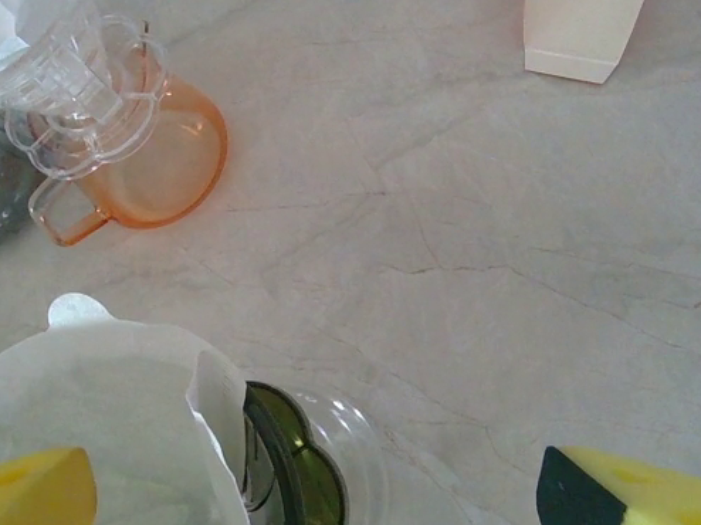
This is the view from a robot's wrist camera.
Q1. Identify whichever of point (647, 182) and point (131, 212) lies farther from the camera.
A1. point (131, 212)

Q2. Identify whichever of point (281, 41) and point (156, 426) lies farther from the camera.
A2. point (281, 41)

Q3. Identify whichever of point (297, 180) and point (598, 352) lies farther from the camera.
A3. point (297, 180)

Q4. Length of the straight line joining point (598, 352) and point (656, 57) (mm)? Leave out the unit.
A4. 176

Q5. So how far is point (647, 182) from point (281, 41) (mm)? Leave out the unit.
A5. 248

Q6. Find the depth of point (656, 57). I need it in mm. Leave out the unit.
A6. 331

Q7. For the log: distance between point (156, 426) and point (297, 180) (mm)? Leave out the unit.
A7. 231

